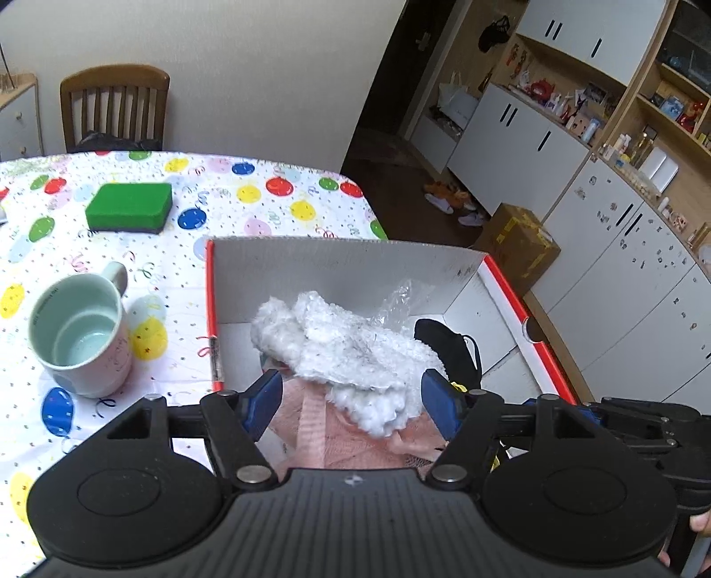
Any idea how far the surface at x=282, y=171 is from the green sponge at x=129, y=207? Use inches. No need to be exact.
10
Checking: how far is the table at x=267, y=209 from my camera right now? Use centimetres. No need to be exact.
42
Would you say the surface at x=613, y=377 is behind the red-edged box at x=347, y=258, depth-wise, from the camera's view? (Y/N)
Y
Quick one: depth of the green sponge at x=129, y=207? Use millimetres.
309
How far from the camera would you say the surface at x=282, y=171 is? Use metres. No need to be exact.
0.50
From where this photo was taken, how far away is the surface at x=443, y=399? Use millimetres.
113
